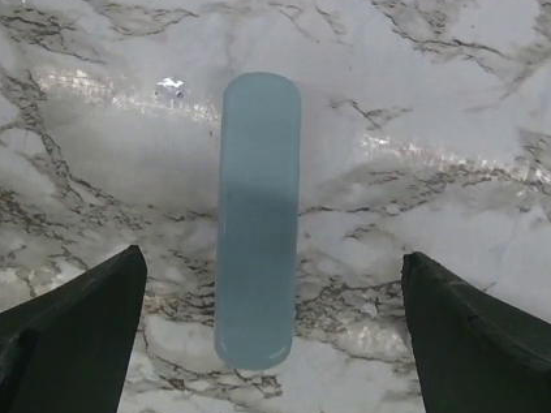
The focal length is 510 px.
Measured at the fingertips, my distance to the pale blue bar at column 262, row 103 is fifty-seven millimetres.
